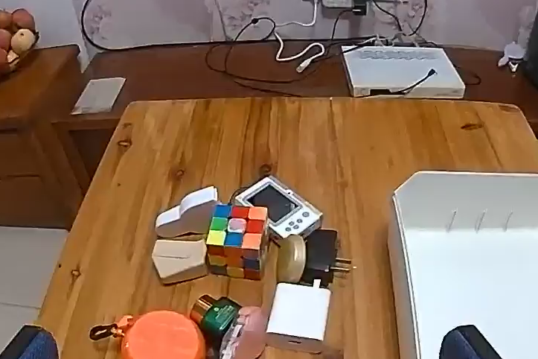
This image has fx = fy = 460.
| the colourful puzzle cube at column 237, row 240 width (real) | 6cm |
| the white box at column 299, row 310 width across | 5cm |
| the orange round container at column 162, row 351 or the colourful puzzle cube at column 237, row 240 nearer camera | the orange round container |
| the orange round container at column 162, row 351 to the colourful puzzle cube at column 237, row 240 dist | 13cm |
